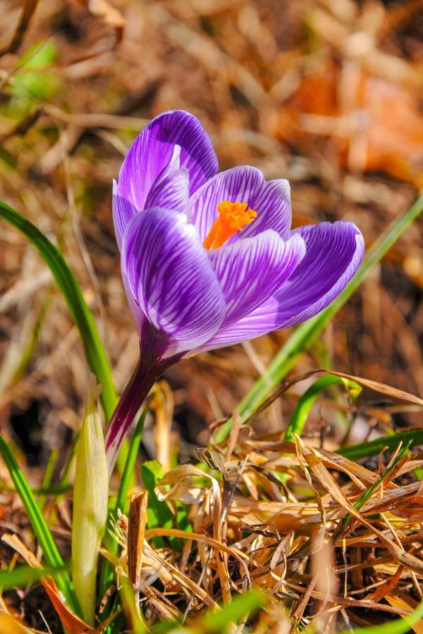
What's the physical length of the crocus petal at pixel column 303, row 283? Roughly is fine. Estimated 4 centimeters.
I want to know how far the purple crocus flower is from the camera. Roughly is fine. Roughly 17 centimeters.
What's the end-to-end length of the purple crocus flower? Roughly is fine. That's around 6 centimeters.
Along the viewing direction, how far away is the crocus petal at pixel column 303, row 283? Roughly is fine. Approximately 19 centimeters.
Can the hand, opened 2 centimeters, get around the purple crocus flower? No.
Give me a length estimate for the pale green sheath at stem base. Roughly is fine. It's 5 centimeters long.
